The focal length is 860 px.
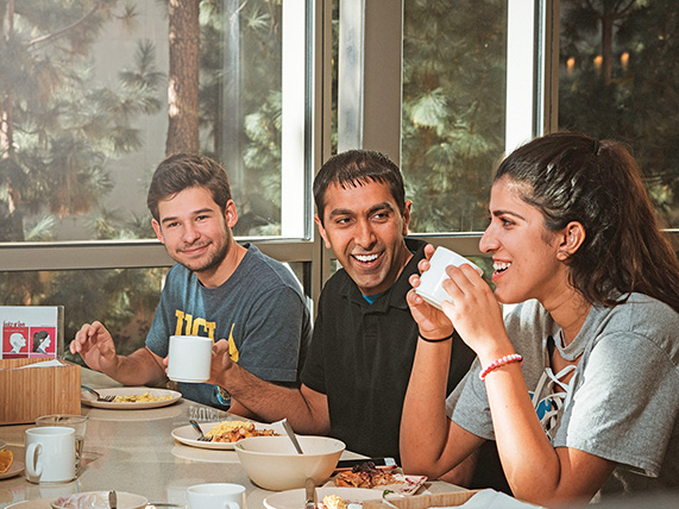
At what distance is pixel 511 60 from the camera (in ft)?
12.6

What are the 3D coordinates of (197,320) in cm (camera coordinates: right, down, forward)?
(-43, 20, 261)

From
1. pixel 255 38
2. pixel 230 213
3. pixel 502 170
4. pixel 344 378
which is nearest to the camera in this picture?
pixel 502 170

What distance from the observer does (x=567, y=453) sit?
1443mm

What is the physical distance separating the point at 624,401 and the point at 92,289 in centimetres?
202

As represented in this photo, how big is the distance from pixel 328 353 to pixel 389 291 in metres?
0.24

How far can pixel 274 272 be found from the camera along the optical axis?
8.28 feet

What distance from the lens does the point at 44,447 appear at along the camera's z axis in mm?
1407

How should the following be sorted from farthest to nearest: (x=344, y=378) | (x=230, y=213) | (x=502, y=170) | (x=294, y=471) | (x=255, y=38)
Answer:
(x=255, y=38)
(x=230, y=213)
(x=344, y=378)
(x=502, y=170)
(x=294, y=471)

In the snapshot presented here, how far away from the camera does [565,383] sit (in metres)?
1.62

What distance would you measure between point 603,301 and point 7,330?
59.3 inches

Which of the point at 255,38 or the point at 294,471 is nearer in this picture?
the point at 294,471

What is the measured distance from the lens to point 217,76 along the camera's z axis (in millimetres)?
3192

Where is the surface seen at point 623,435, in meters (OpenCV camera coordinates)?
(0.46, 0.29, 1.40)

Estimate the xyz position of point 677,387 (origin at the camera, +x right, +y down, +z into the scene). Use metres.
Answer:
(0.56, 0.22, 1.43)

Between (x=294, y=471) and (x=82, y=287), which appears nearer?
(x=294, y=471)

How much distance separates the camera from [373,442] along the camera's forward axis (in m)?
2.08

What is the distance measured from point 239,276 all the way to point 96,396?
582 millimetres

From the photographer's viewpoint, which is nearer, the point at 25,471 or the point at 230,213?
the point at 25,471

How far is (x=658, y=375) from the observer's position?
142 cm

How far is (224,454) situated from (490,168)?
2467 millimetres

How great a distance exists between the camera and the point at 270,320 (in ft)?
7.91

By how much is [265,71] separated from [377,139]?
0.50 meters
